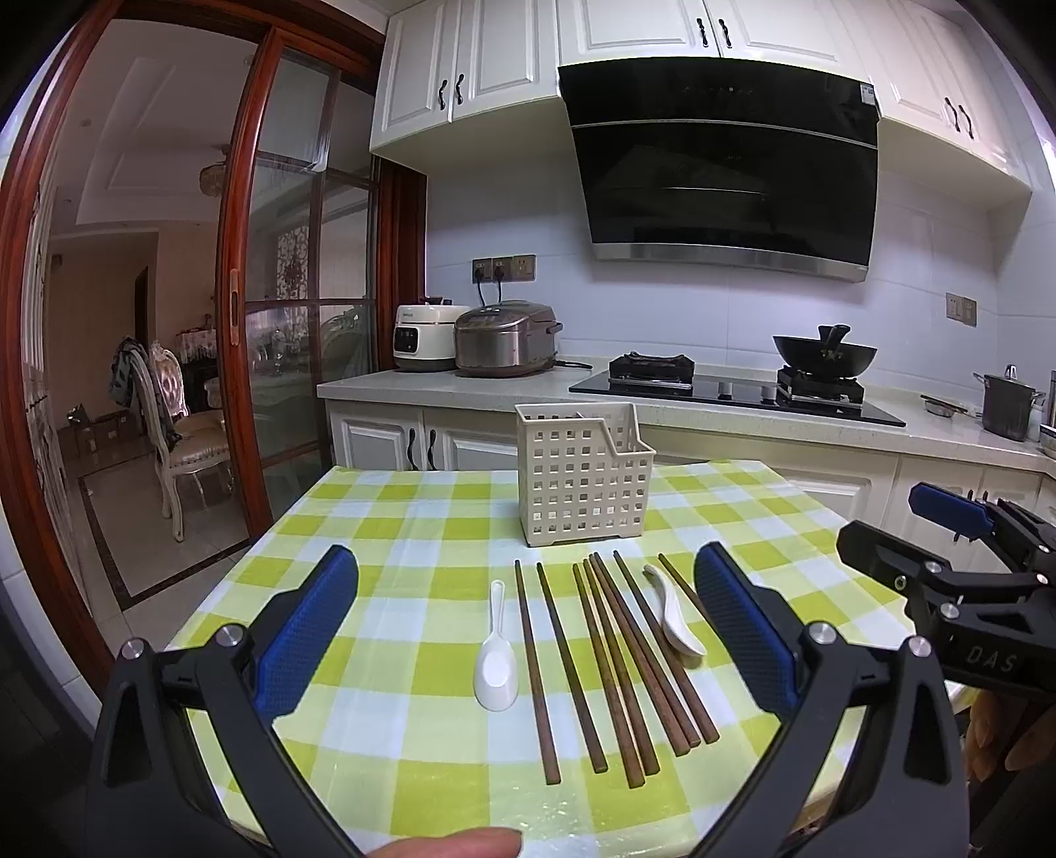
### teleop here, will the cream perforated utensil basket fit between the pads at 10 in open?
yes

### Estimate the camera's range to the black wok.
29.0 in

